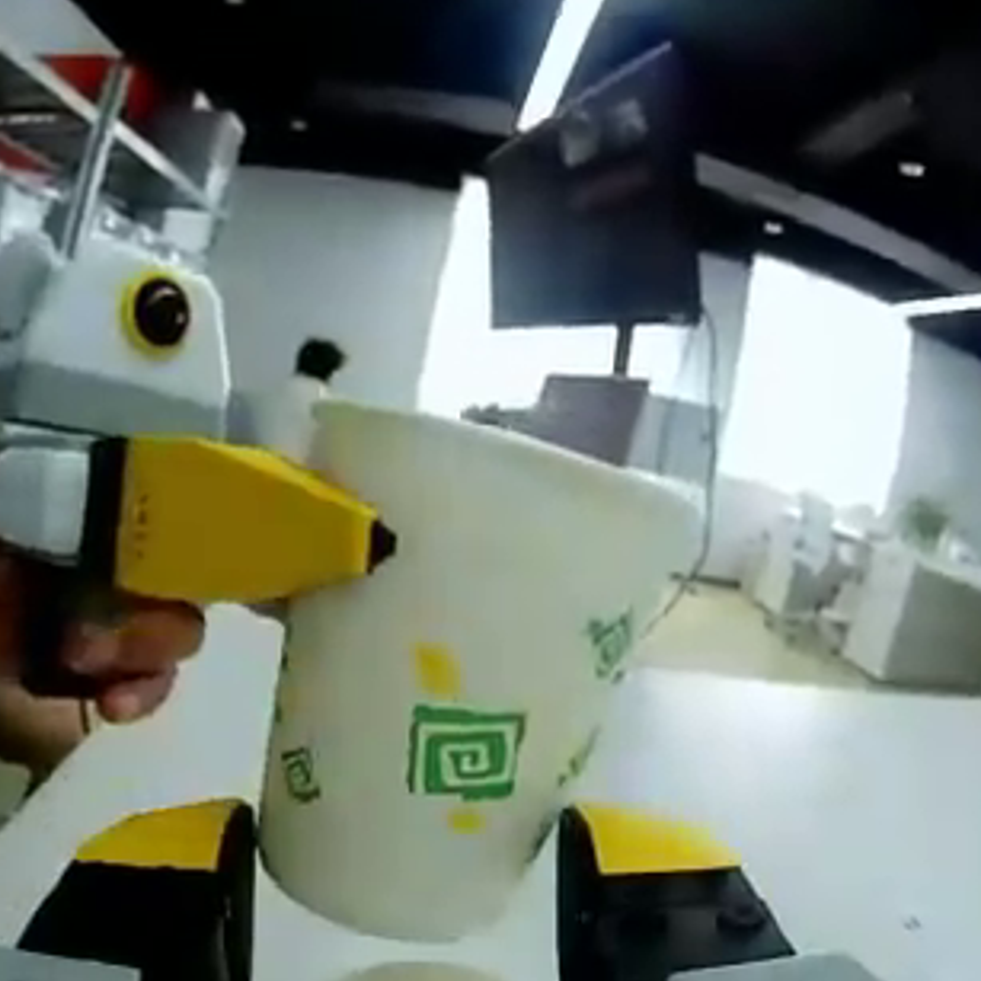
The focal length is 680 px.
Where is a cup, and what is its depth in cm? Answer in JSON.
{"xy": [445, 679], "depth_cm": 9.6}
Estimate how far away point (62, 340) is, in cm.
18.0
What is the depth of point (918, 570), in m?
2.849
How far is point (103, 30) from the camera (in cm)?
274.7
